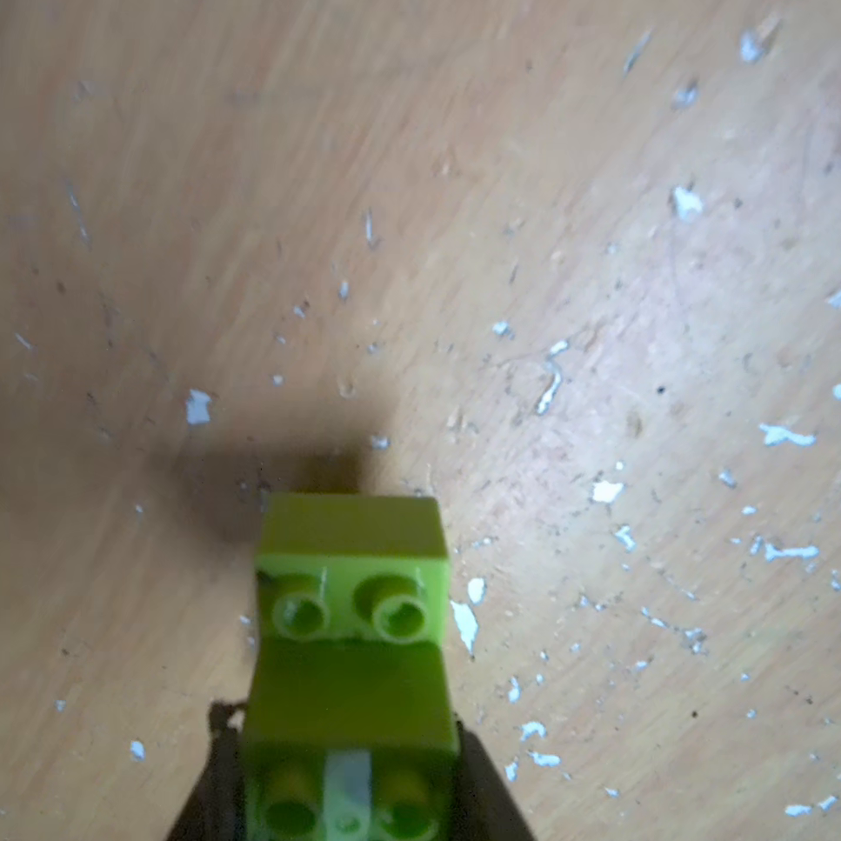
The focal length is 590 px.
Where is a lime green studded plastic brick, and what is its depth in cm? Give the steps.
Pixel: (348, 731)
Edge pixels: (248, 703), (449, 708)
Size in the image = √((449 - 248)² + (708 - 703)²) = 201 px
Actual size ≈ 3.0 cm
Depth = focal length · actual size / size in the image = 590 · 3.0 / 201 = 8.8 cm
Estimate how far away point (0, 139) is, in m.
0.101
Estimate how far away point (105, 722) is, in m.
0.158
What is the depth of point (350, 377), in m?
0.117
